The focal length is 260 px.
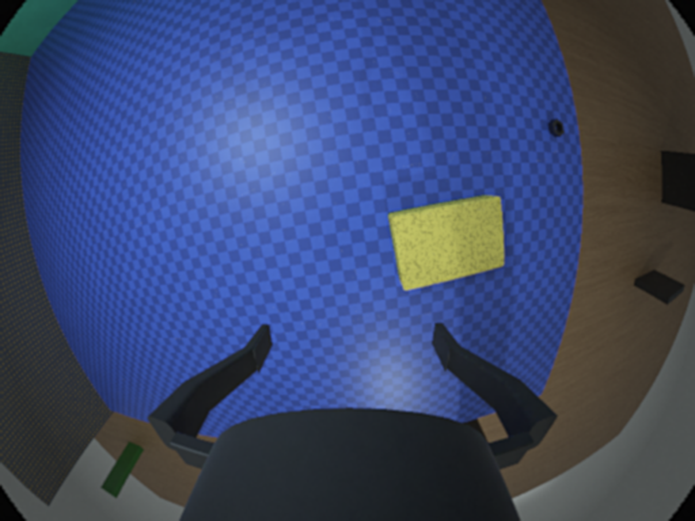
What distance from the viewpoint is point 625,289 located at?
3.343ft

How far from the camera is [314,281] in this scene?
0.856 feet

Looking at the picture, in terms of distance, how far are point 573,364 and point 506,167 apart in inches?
74.16

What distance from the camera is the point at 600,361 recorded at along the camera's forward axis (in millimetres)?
1213

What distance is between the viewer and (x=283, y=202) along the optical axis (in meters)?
0.236

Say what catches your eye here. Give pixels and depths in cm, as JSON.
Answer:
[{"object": "nut", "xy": [558, 128], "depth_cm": 20.0}, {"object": "sponge", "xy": [447, 240], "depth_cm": 21.9}]

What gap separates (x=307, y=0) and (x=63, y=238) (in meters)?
0.507

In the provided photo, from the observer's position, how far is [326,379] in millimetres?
303

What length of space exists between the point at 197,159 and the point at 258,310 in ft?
0.580

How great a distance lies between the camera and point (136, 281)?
263 millimetres

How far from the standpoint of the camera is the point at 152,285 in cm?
26.5

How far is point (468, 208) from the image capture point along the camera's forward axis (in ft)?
0.687

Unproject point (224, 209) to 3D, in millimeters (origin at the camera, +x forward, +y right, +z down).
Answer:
(237, -125, -52)

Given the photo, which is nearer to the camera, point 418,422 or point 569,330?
point 418,422

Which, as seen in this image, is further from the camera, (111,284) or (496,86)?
(111,284)

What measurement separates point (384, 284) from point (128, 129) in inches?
14.23

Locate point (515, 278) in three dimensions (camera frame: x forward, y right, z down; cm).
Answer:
(26.0, 19.9, 2.2)

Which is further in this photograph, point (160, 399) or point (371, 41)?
point (160, 399)
